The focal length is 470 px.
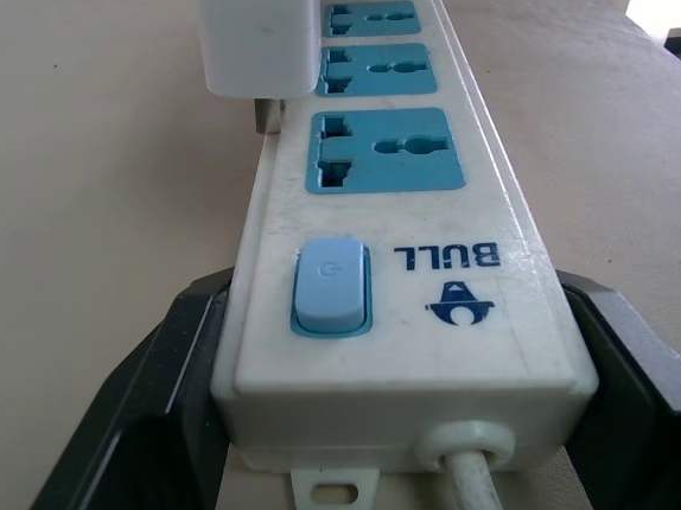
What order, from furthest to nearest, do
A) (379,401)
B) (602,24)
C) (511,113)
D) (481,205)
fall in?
(602,24), (511,113), (481,205), (379,401)

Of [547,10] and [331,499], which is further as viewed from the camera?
[547,10]

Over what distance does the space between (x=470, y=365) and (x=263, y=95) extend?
2.65 inches

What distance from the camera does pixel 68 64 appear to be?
201 mm

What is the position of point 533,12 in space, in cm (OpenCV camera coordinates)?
(9.7, -12.2, 23.1)

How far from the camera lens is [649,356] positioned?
0.064 meters

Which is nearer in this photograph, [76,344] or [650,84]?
[76,344]

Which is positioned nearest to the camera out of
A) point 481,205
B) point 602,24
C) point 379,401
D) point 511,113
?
point 379,401

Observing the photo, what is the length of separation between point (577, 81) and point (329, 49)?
106mm

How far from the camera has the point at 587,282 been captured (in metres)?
0.080

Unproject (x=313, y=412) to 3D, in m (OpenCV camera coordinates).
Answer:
(-0.004, 0.024, 0.070)

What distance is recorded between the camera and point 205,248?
0.122 meters

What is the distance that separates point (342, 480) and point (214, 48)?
8.3cm

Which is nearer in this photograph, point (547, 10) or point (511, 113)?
point (511, 113)

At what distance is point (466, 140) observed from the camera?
0.348 ft

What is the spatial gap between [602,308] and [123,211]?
121mm

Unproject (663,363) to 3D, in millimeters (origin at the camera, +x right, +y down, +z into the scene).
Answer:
(44, 15, 63)

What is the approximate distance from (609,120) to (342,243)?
0.134 metres

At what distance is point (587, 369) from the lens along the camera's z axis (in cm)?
6.7

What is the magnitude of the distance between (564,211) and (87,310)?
0.416 ft

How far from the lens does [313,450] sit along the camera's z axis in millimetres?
79

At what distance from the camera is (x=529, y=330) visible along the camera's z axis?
7.1 cm

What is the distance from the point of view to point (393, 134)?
10.7 centimetres
